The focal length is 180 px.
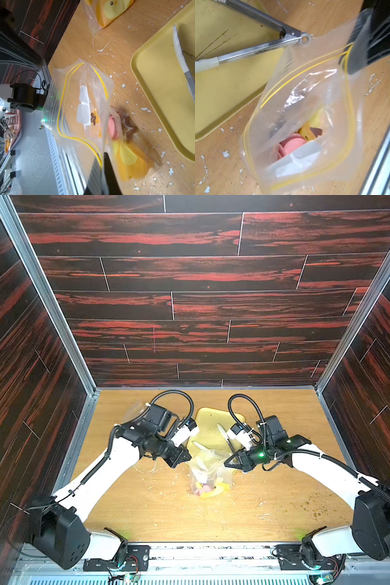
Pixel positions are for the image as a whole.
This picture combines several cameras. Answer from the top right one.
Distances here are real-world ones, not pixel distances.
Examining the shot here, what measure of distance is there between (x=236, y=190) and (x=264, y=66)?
0.608 ft

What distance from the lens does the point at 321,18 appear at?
0.366 meters

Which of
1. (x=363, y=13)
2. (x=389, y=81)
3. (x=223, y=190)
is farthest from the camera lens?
(x=389, y=81)

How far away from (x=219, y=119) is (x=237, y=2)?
0.560 ft

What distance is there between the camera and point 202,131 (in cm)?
24.1

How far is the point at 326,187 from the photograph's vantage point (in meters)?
0.308

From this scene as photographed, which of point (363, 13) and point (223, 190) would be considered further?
point (223, 190)

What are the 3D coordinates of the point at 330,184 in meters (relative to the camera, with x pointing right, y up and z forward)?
(0.066, -0.143, 0.312)

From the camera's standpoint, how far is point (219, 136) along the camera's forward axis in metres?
0.250

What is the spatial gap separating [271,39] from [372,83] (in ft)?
0.751

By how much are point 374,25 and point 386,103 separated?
29.1 cm

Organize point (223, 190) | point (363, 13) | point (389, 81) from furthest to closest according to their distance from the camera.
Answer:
point (389, 81), point (223, 190), point (363, 13)

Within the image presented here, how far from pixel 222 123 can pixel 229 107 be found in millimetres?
25

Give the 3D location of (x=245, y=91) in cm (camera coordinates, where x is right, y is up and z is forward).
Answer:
(-7.5, 0.8, 27.6)

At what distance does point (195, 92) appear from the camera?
246 millimetres

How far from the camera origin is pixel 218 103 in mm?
256

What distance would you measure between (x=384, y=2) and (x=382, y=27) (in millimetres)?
17

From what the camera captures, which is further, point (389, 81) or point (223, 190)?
point (389, 81)

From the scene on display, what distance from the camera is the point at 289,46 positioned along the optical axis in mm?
308

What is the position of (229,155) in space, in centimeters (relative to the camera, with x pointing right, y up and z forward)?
(-9.3, -8.1, 25.2)

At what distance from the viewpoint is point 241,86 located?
0.274m

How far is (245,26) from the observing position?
295 mm
